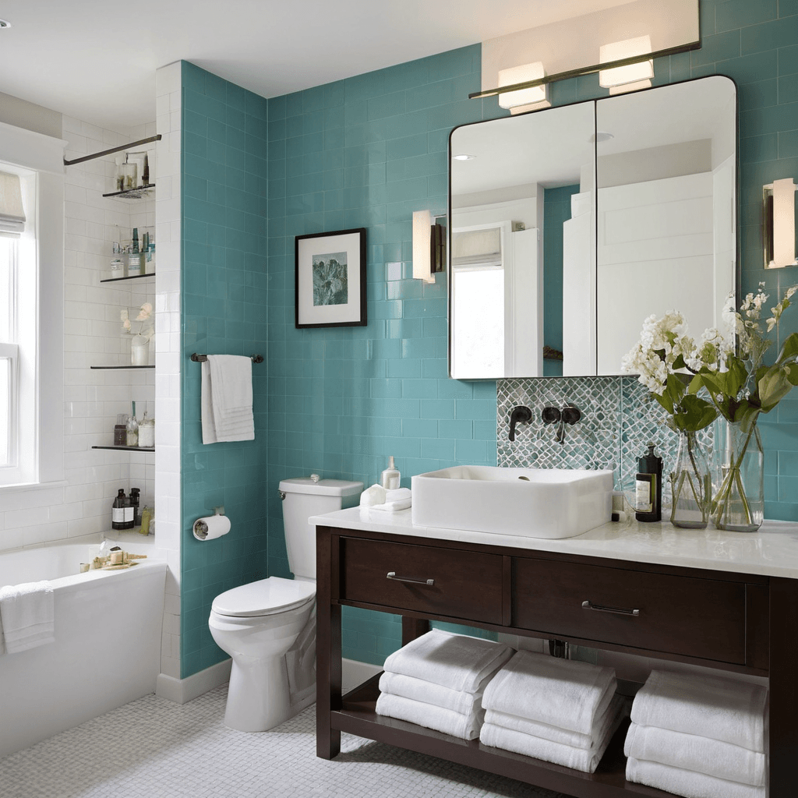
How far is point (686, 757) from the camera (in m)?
1.867
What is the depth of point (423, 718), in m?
2.289
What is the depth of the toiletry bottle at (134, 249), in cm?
342.4
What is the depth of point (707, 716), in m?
1.961
